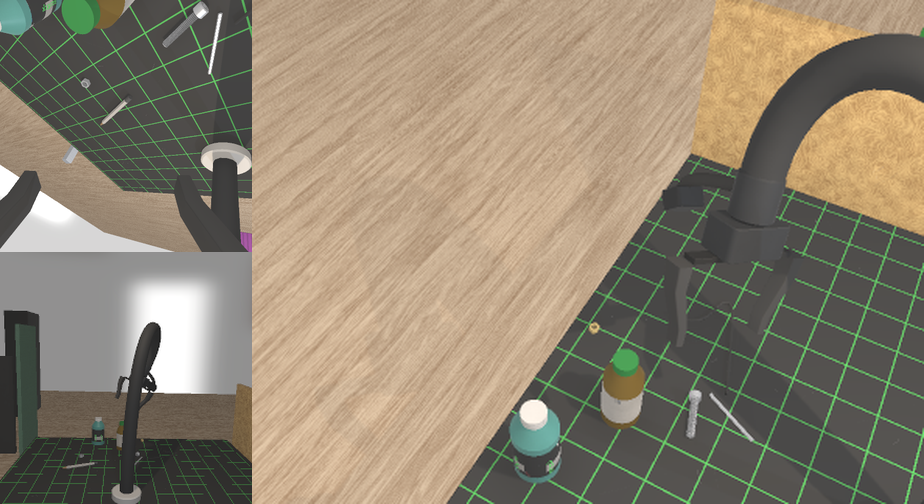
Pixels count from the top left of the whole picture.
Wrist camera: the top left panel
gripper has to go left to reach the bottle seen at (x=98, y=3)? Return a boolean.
true
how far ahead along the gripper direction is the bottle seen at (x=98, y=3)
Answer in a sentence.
The axial distance from the jaws to the bottle seen at (x=98, y=3) is 9.7 cm.
